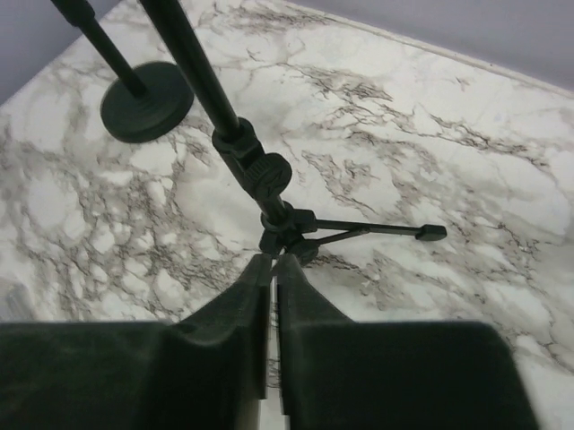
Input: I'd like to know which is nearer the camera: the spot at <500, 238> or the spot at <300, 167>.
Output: spot at <500, 238>
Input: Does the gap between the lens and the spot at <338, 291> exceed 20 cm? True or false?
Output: true
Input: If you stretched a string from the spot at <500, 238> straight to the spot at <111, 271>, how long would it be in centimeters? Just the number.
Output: 32.8
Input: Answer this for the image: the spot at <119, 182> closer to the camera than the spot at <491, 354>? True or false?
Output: false
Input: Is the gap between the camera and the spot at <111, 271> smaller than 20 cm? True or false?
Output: false
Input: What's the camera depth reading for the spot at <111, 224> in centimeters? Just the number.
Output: 34.1
